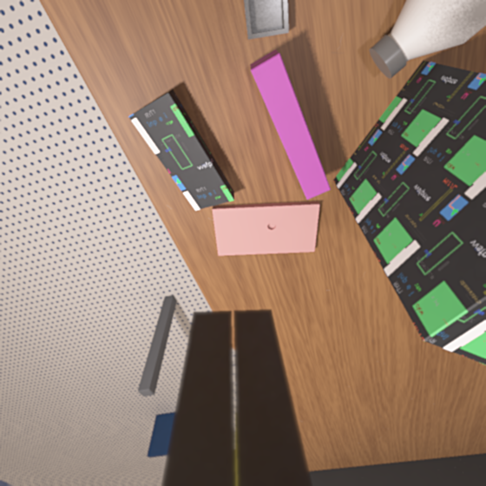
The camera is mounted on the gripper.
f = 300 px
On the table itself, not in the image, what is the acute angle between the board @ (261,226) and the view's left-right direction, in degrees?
3 deg.

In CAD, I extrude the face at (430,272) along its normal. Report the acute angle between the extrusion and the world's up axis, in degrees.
90 deg.

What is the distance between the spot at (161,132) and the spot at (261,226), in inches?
6 in.

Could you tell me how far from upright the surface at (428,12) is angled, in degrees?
49 deg.

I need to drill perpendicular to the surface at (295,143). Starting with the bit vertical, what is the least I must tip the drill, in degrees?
0 deg.

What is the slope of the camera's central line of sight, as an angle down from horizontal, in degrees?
54 deg.

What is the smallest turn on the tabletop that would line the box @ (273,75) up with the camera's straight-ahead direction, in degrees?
27 deg.

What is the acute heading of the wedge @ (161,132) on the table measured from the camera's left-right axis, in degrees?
62 deg.

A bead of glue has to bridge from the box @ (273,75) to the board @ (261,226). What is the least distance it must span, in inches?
1 in.

